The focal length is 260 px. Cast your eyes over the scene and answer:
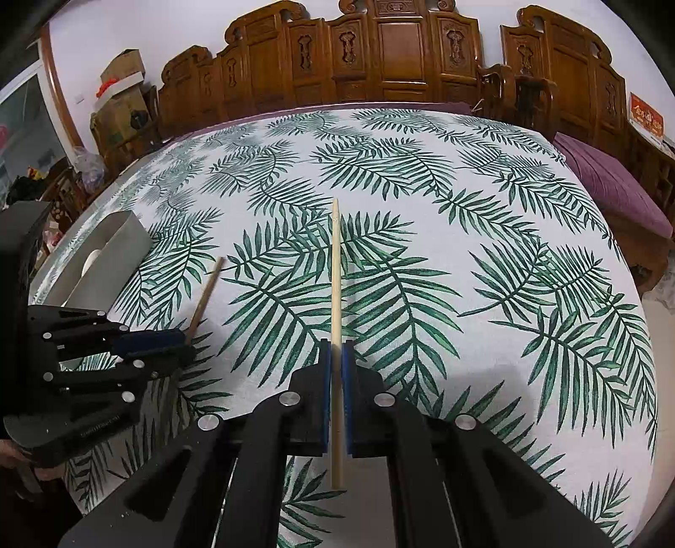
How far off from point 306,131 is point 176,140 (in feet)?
5.06

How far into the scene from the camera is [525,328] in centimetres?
13.8

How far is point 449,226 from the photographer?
20.8cm

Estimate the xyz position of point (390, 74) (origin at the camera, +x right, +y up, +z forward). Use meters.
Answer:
(0.237, 0.922, 0.846)

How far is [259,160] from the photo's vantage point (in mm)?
363

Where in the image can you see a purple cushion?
(612, 186)

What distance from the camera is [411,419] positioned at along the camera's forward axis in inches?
2.70

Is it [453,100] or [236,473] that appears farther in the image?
[453,100]

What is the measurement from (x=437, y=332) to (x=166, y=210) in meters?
0.40

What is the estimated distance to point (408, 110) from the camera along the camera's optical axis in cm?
45.6

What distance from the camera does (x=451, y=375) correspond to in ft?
0.43

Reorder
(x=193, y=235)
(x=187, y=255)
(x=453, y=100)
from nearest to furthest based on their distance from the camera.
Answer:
(x=187, y=255) < (x=193, y=235) < (x=453, y=100)

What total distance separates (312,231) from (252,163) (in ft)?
0.72

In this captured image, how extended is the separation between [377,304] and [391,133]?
32.9 centimetres

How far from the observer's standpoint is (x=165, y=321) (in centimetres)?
19.1

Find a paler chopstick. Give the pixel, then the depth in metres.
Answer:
(336,270), 0.162 metres

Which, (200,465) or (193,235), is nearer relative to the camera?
(200,465)

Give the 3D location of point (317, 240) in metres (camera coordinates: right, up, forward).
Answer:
(-0.016, 0.038, 0.221)

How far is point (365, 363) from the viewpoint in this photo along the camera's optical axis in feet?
0.48

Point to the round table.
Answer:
[464,253]
